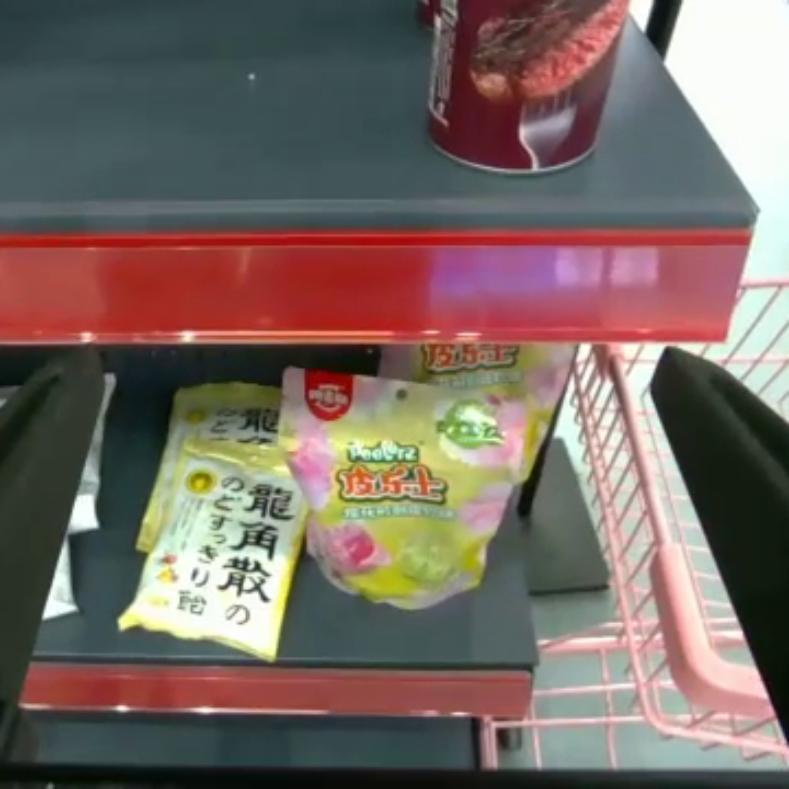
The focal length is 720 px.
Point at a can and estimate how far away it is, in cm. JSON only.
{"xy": [524, 51], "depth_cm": 23.0}
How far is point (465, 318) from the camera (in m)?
0.258
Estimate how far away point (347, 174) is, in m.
0.262
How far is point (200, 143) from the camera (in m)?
0.283
